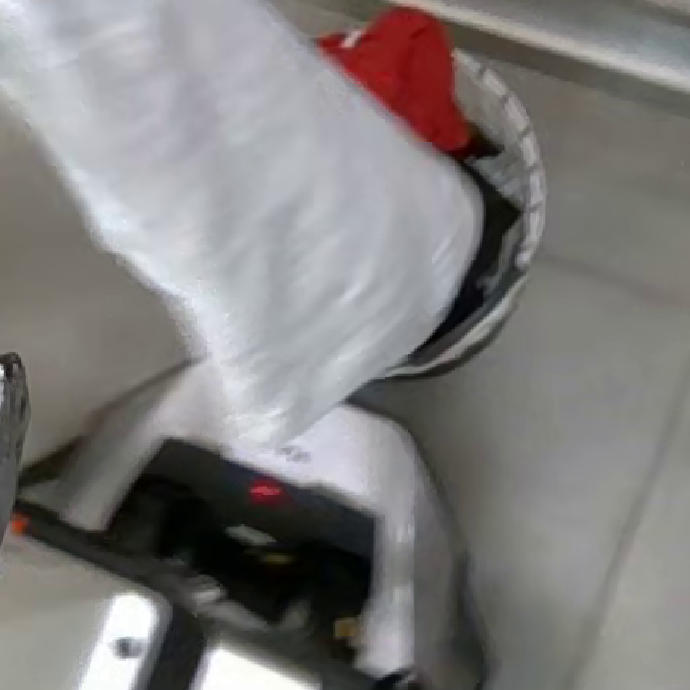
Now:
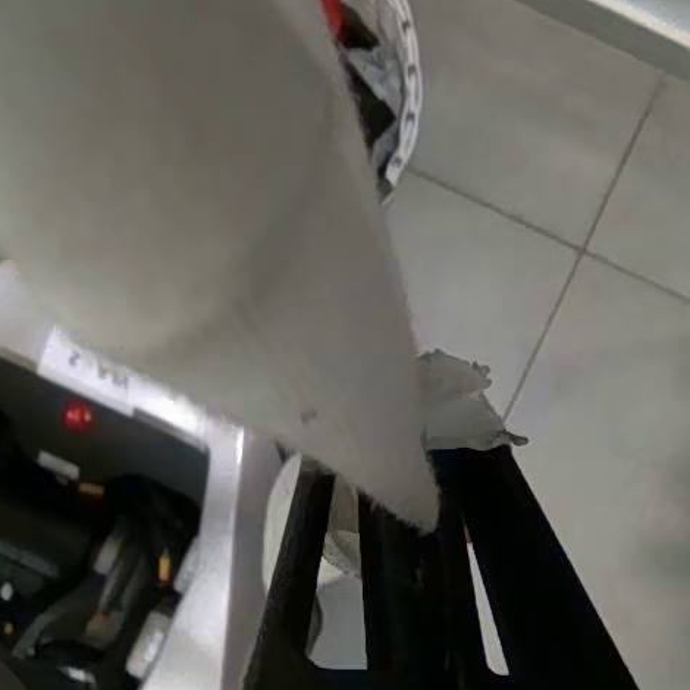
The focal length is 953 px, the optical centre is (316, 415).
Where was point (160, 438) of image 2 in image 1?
[335, 507]
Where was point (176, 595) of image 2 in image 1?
[354, 650]
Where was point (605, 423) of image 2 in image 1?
out of view
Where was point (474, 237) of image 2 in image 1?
[606, 310]
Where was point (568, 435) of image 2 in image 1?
out of view
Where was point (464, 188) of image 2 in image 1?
[592, 268]
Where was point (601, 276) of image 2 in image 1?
out of view
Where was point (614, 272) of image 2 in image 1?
out of view
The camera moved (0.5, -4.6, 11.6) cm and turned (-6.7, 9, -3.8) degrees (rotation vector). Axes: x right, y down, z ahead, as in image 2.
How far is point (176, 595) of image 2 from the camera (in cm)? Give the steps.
Match in image 1: (354, 650)
Lens distortion: small
Without the rotation = (354, 650) rotated by (6.7, -9, 3.8) degrees = (193, 533)
Disparity in y = 533 − 595 = -62 px
Pixels from centre = 533 − 415 = 118 px
Depth = (focal length × move down − pixels from centre × move ahead) / disparity = (953 × (-4.6) − 118 × 11.6) / (-62) = (-4383.8 − 1368.8) / (-62) = -5752.6 / (-62) = 92.8 cm
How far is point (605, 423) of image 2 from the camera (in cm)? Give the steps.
Match in image 1: out of view, so can't triangulate
Estimated depth ≈ 98.7 cm
